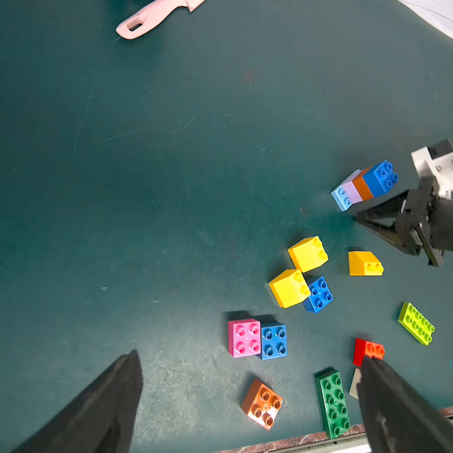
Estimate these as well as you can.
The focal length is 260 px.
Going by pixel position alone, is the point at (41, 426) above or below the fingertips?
Below
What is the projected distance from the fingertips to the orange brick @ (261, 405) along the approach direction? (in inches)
4 inches
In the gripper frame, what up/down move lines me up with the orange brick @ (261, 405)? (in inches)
8 inches down
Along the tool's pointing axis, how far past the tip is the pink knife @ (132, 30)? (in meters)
0.29 meters
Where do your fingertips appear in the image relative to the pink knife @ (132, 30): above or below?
Below
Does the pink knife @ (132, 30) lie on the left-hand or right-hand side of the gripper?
Left
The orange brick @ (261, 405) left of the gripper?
No
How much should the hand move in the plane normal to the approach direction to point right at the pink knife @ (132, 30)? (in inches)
5 inches left / 6 inches up
